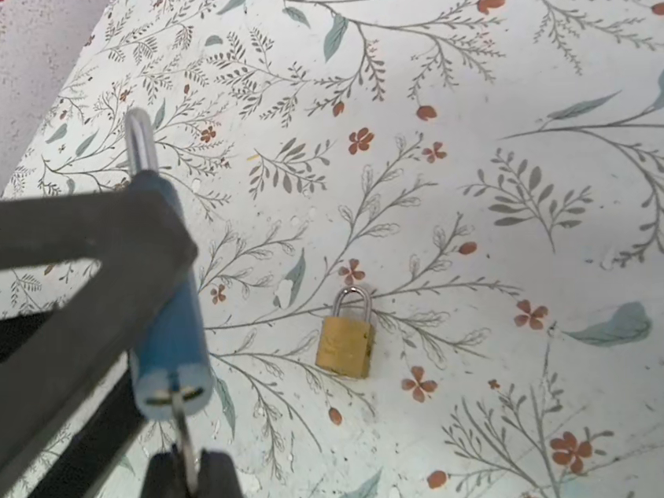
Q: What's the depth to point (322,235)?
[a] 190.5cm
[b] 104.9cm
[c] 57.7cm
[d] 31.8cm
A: d
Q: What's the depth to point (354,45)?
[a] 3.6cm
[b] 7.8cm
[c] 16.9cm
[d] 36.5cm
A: d
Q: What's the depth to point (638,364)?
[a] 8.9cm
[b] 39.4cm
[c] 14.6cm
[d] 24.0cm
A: d
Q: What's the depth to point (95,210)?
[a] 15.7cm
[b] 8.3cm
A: b
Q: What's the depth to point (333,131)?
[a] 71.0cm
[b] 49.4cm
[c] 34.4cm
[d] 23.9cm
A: c
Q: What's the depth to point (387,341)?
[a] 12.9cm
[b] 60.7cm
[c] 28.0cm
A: c
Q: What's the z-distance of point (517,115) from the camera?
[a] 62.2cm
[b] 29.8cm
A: b
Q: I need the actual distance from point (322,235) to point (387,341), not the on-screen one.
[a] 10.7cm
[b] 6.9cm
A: b
